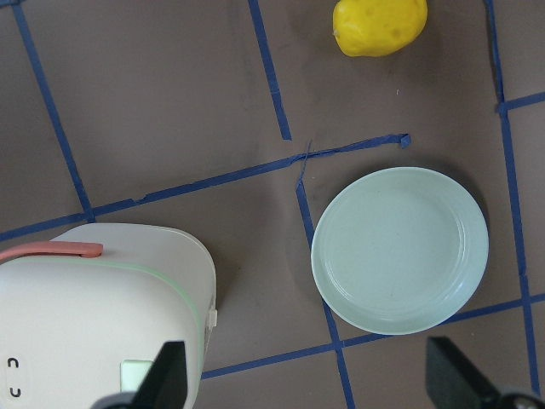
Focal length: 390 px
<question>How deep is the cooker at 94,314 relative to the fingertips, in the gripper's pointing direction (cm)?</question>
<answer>12.8 centimeters.</answer>
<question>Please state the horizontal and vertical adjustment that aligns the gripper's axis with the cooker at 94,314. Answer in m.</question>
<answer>Left by 0.145 meters / down by 0.035 meters.</answer>
